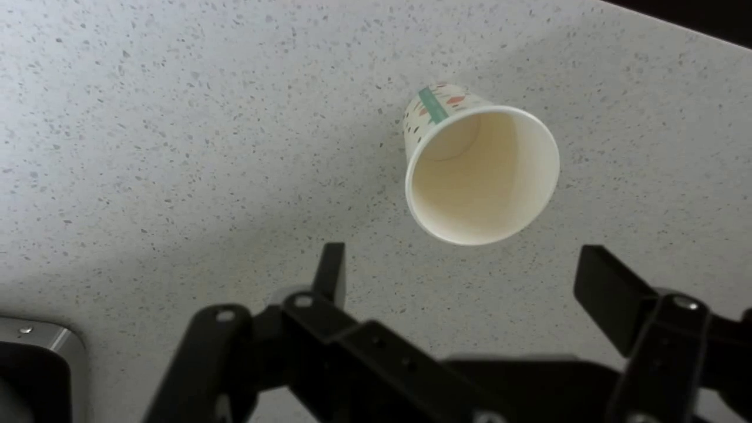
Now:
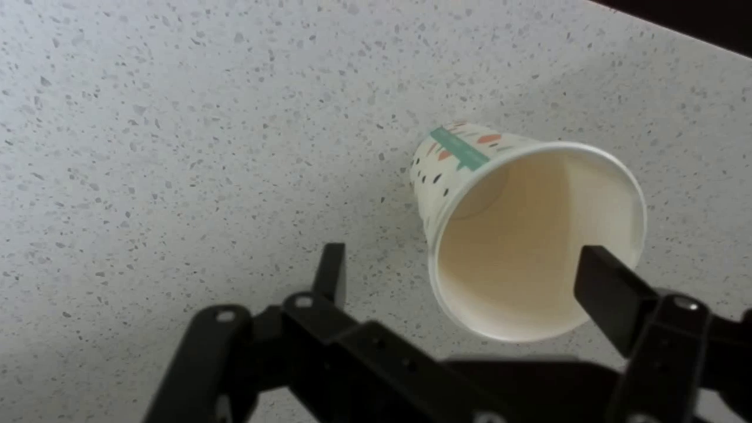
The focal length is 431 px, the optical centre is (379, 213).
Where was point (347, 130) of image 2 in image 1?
[353, 90]
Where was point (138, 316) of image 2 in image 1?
[196, 233]
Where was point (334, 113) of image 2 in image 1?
[343, 77]
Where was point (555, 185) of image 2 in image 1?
[509, 135]
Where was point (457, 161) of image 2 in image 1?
[429, 117]
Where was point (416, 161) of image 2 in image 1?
[406, 114]
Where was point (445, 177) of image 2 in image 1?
[420, 129]
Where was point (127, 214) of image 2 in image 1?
[186, 155]
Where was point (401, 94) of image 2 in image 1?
[395, 61]
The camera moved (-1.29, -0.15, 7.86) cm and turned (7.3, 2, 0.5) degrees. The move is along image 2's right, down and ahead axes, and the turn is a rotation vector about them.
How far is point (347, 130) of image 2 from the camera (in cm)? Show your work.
In image 1: (353, 90)
Lens distortion: small
Without the rotation = (353, 90) rotated by (-7.3, -2, -0.5) degrees = (338, 148)
Shift in y = 148 − 130 = 18 px
Pixels from centre = 148 − 213 = -65 px
Depth = (focal length × move down − pixels from centre × move ahead) / shift = (431 × (-0.15) − (-65) × 7.86) / 18 = (-64.65 − (-510.9)) / 18 = 446.25 / 18 = 24.8 cm
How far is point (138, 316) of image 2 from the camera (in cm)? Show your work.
In image 1: (196, 233)
Lens distortion: small
Without the rotation = (196, 233) rotated by (-7.3, -2, -0.5) degrees = (176, 291)
Shift in x = 176 − 138 = 38 px
Pixels from centre = 176 − 379 = -203 px
Depth = (focal length × move right − pixels from centre × move ahead) / shift = (431 × (-1.29) − (-203) × 7.86) / 38 = (-555.99 − (-1595.58)) / 38 = 1039.59 / 38 = 27.4 cm
